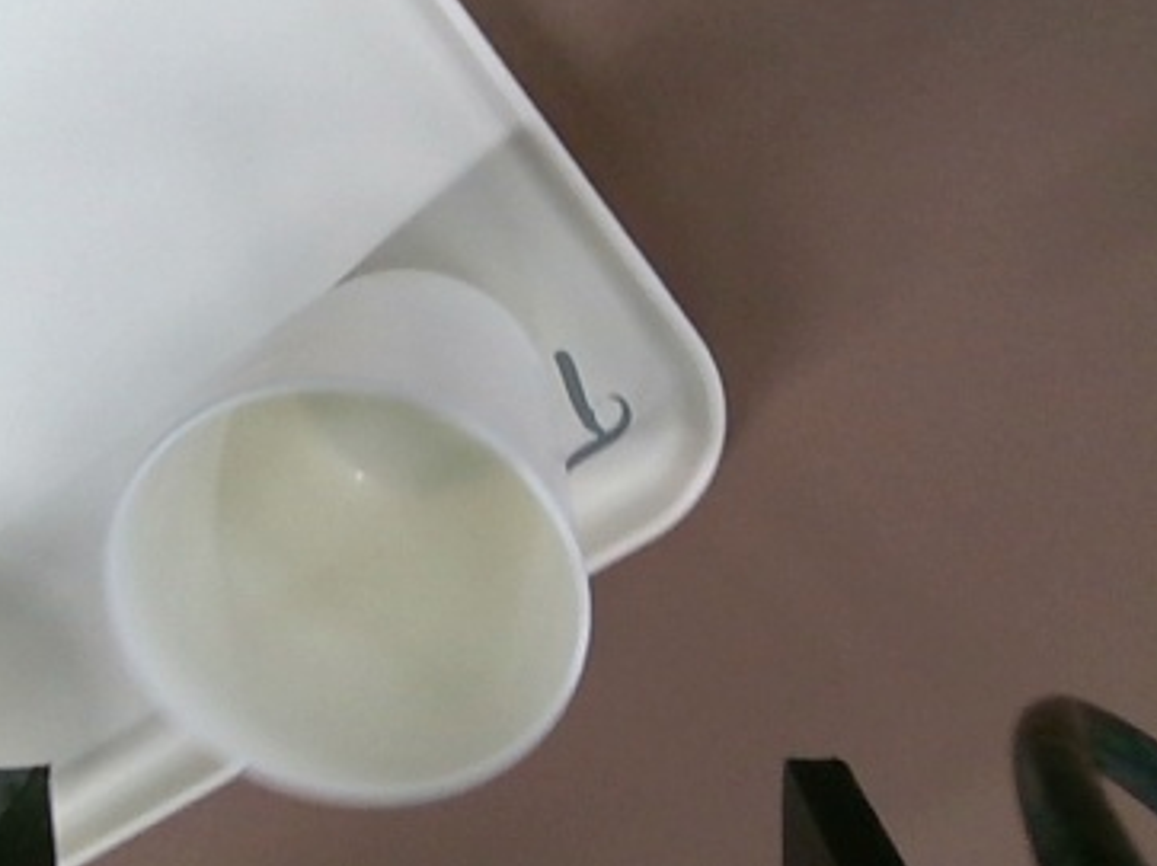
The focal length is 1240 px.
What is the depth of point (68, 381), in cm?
27.0
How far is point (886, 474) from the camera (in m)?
0.27
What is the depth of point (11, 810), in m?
0.14
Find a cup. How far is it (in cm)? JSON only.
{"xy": [346, 567], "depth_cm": 25.9}
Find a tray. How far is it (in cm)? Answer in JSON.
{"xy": [20, 55], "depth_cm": 24.4}
